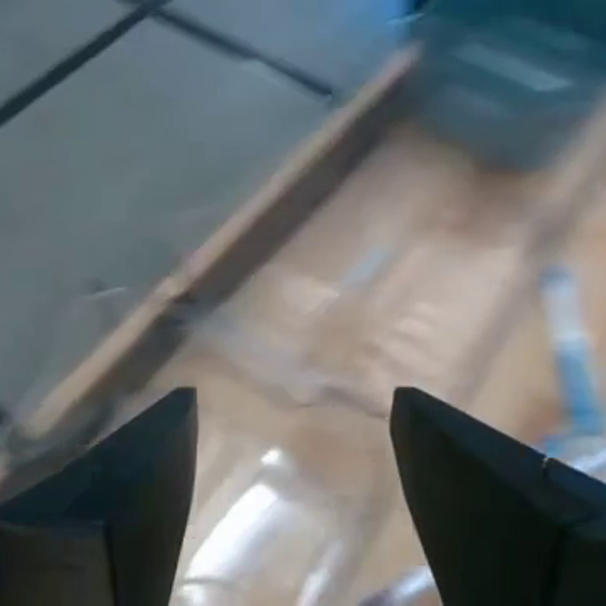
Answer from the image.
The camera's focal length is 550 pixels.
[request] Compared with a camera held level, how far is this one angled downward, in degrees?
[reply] 60°
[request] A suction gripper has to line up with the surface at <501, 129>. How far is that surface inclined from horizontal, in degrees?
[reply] 78°
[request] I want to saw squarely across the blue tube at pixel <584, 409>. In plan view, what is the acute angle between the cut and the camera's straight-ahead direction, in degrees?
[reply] 87°
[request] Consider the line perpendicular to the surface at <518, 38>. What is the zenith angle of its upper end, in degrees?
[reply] 7°
